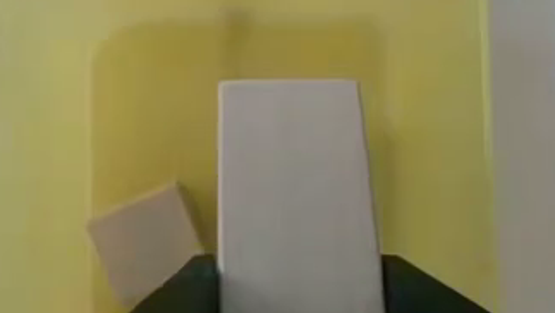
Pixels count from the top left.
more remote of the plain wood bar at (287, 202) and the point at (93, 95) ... point at (93, 95)
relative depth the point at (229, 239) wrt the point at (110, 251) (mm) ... -65
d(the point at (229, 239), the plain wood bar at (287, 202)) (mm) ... 13
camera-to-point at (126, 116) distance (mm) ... 199
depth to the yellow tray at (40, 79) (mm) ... 200
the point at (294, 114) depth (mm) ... 112
